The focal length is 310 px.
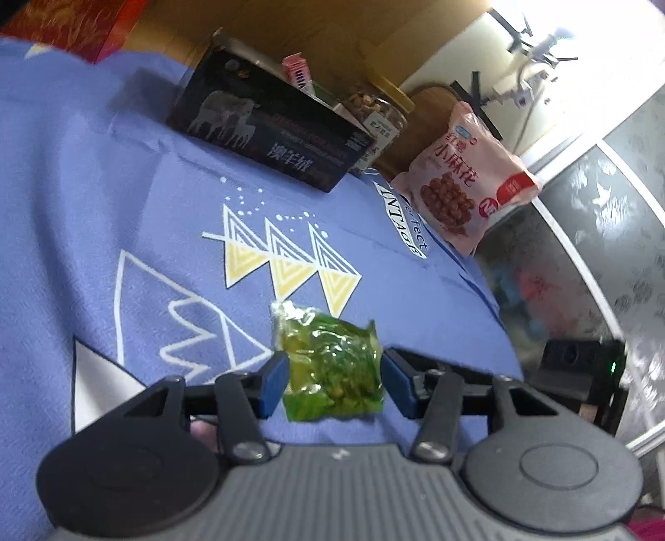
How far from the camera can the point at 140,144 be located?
173mm

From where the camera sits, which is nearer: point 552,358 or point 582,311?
point 552,358

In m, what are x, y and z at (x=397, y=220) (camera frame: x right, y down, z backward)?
(0.091, -0.101, -0.467)

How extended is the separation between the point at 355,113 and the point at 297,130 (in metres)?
0.176

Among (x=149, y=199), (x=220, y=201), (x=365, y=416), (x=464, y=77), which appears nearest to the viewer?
(x=149, y=199)

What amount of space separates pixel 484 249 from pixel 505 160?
0.332 m

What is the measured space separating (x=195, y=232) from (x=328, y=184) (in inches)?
7.84

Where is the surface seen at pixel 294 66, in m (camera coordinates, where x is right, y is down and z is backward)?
(-0.052, -0.258, -0.297)

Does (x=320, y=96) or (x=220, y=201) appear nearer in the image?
(x=220, y=201)

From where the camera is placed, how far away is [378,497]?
0.048m

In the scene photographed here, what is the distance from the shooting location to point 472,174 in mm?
506

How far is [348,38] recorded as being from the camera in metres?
0.357

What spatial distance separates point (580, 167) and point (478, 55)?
425mm

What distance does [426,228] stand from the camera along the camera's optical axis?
518mm

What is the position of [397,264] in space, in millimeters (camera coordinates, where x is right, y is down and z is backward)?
(68, -26, -357)

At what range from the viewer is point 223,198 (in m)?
0.210

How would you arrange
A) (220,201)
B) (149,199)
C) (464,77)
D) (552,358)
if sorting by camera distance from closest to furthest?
(149,199), (220,201), (552,358), (464,77)

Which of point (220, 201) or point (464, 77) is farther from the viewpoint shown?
point (464, 77)

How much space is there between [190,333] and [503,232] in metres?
0.811

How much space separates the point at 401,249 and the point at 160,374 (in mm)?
332

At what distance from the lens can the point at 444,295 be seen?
0.404 meters

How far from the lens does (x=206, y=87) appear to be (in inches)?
7.79

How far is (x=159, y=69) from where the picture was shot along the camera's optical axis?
0.245m
